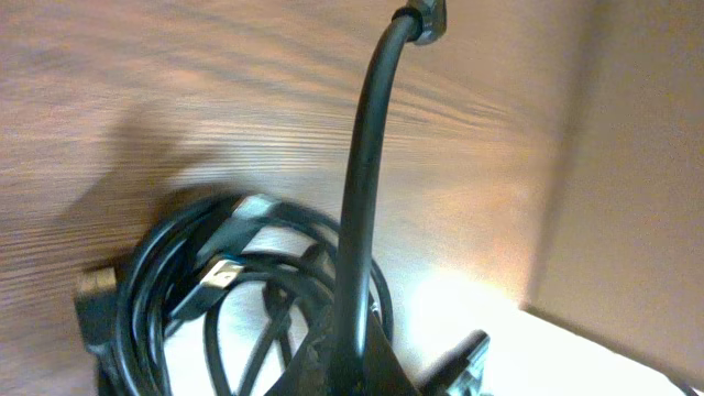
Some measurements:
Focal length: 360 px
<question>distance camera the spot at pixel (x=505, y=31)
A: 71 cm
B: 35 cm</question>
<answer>B: 35 cm</answer>
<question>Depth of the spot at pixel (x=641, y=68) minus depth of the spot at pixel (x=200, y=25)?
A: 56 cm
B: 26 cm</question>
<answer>A: 56 cm</answer>
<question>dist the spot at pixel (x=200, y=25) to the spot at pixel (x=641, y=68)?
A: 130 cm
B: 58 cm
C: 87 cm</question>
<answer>C: 87 cm</answer>
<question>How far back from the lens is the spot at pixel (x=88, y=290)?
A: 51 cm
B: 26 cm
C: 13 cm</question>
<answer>C: 13 cm</answer>
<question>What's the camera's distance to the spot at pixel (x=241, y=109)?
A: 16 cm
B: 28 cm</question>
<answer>A: 16 cm</answer>
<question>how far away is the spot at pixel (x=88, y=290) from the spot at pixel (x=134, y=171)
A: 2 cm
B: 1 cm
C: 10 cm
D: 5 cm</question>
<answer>D: 5 cm</answer>
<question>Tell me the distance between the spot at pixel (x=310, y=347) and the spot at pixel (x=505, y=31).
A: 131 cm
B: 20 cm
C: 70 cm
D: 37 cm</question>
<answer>D: 37 cm</answer>
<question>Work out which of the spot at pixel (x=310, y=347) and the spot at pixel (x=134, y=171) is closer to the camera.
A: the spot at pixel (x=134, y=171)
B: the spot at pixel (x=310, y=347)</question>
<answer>B: the spot at pixel (x=310, y=347)</answer>
